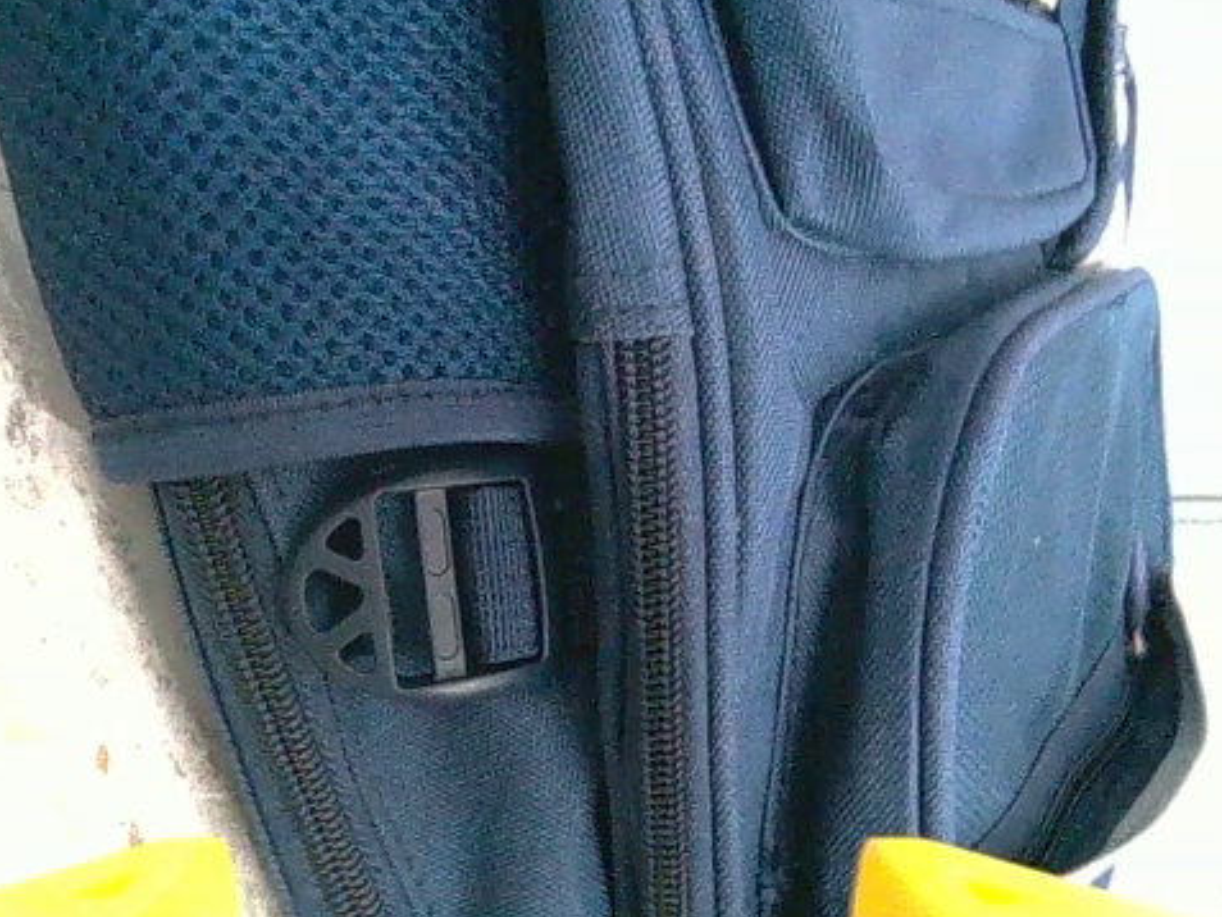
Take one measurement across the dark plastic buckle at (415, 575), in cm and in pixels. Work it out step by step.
Real size ≈ 3.2 cm
Endpoints: (404, 472), (430, 696)
Apparent size = √((430 − 404)² + (696 − 472)²) = 226 px
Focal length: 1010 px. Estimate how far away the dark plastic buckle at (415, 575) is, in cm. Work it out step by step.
Depth = focal length × real size / apparent size = 1010 × 3.2 / 226 = 14.3 cm
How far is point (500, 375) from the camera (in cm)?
13.0
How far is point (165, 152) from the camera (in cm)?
11.3
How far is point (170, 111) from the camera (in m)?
0.11
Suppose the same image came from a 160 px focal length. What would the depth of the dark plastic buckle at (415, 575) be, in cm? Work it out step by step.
Depth = focal length × real size / apparent size = 160 × 3.2 / 226 = 2.3 cm
